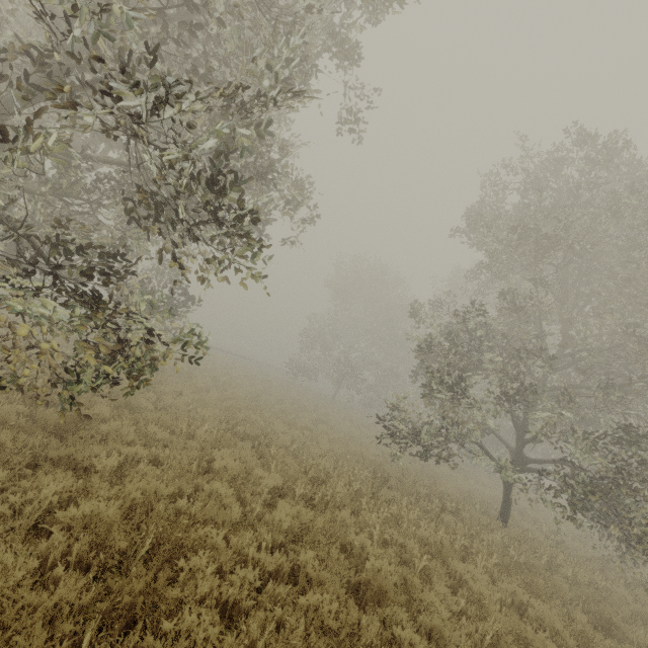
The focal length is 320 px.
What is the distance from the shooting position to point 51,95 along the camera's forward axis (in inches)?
104

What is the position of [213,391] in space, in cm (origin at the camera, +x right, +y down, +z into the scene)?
(-517, 314, 1510)

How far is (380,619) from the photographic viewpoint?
4.61 m

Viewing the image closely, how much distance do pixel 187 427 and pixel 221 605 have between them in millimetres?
5063

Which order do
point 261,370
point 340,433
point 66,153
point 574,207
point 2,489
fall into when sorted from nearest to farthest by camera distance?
1. point 2,489
2. point 66,153
3. point 574,207
4. point 340,433
5. point 261,370

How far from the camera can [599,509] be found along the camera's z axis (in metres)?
10.1

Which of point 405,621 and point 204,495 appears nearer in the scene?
point 405,621

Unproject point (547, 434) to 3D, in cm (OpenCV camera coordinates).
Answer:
(616, 306, 895)

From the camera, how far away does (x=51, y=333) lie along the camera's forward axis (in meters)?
4.85

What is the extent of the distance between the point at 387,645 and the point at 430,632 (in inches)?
28.2

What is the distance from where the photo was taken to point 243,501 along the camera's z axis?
260 inches

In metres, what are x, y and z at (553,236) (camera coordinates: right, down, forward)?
(7.87, -3.01, 11.12)

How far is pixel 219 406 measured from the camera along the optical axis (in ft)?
41.2

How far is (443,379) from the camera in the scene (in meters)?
10.1

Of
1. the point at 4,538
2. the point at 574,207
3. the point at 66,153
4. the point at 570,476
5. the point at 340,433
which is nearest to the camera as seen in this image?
the point at 4,538

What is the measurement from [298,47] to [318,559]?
29.1ft

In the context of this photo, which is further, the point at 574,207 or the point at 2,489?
the point at 574,207

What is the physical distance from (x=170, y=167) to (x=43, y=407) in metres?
6.17

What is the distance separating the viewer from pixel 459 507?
434 inches

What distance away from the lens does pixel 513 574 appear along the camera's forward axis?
25.0ft

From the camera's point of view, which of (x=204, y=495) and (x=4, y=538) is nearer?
(x=4, y=538)

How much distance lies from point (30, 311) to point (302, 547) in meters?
5.46

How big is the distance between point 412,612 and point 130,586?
415 cm
